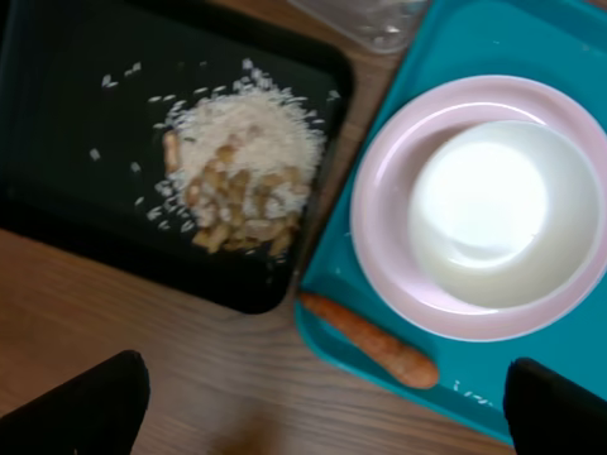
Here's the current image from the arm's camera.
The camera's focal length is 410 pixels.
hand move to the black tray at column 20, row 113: 23.0 centimetres left; 1.6 centimetres up; 24.1 centimetres forward
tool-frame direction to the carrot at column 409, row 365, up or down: down
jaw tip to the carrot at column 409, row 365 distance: 22.1 centimetres
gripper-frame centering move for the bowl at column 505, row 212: 13.1 centimetres right; 5.0 centimetres down
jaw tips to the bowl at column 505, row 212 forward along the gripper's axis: 20.5 centimetres
